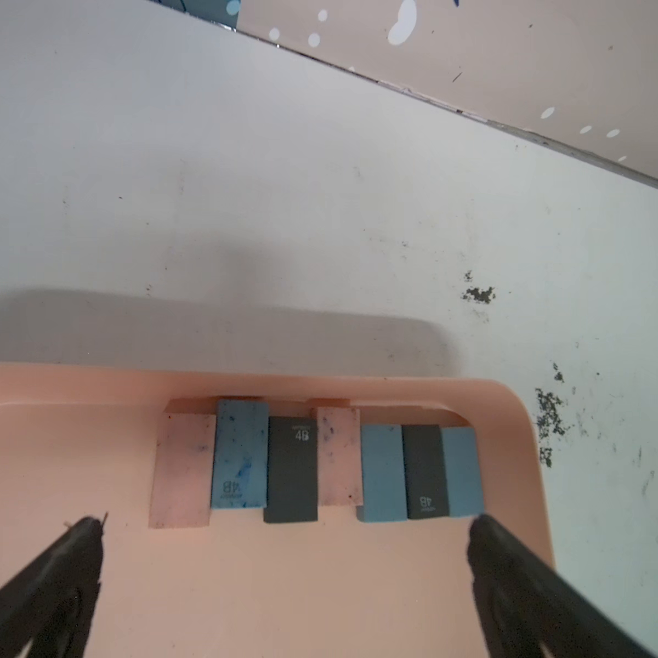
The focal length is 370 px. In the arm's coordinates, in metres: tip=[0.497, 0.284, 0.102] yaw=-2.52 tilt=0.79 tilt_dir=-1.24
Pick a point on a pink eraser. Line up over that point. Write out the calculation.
Pink eraser: pixel (178, 487)
Where the gripper would land: (242, 496)
Error right in the image: about -0.027 m
Error up in the image: about 0.003 m
Image right, in the arm's axes = (cos(yaw), sin(yaw)) = (cos(-2.52), sin(-2.52)) = (-0.813, -0.582)
Image up, in the arm's axes = (-sin(yaw), cos(yaw)) = (0.582, -0.813)
Move = error right * image right + error up * image up = -0.027 * (-0.813, -0.582) + 0.003 * (0.582, -0.813) = (0.024, 0.013) m
Goal = tip + move = (0.497, 0.284) + (0.024, 0.013) = (0.521, 0.297) m
Distance to move = sqrt(0.024^2 + 0.013^2) = 0.027 m
Lined up before the move (within 0.02 m)? 0.027 >= 0.02, so no
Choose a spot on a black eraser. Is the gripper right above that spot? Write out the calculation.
Black eraser: pixel (423, 442)
Where the gripper would land: (242, 496)
Error right in the image: about 0.100 m
Error up in the image: about 0.023 m
Image right, in the arm's axes = (cos(yaw), sin(yaw)) = (cos(-2.52), sin(-2.52)) = (-0.813, -0.582)
Image up, in the arm's axes = (-sin(yaw), cos(yaw)) = (0.582, -0.813)
Move = error right * image right + error up * image up = 0.100 * (-0.813, -0.582) + 0.023 * (0.582, -0.813) = (-0.068, -0.077) m
Goal = tip + move = (0.497, 0.284) + (-0.068, -0.077) = (0.429, 0.207) m
Distance to move = sqrt((-0.068)^2 + (-0.077)^2) = 0.103 m
Lined up (within 0.02 m)? 0.103 >= 0.02, so no
